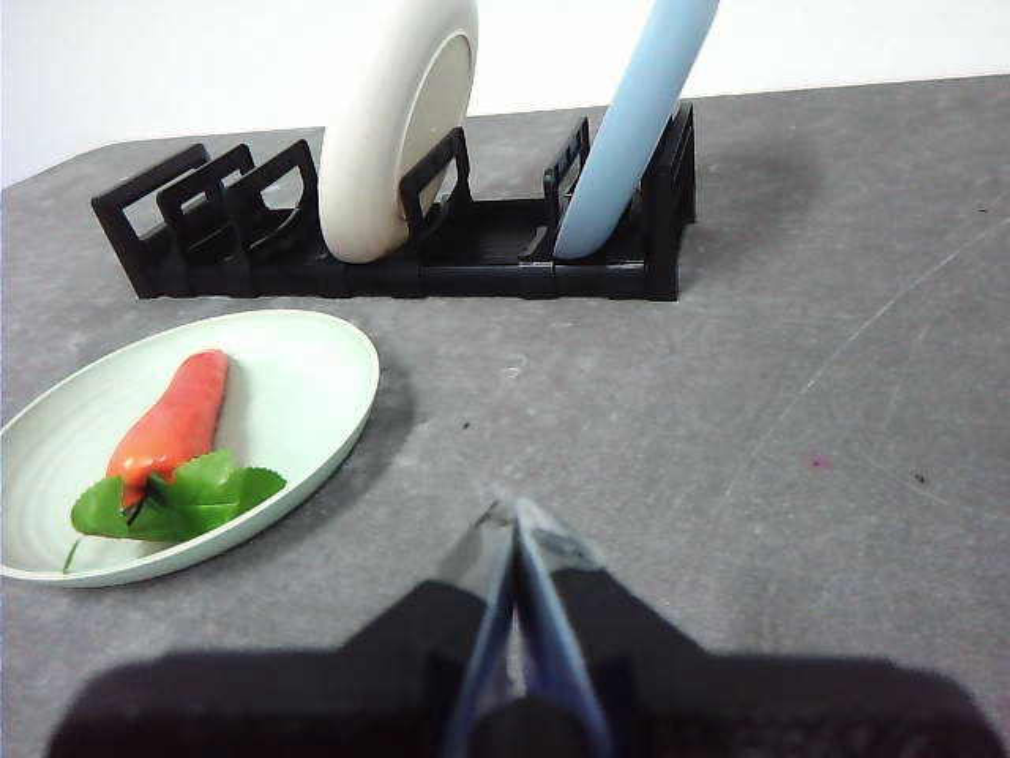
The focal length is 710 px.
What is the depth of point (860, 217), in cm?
45.7
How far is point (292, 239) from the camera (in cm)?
54.3
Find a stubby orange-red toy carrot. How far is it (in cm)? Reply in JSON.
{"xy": [174, 433], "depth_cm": 32.1}
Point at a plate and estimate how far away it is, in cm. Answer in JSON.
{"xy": [647, 95], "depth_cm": 33.6}
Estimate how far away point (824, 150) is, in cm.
55.4
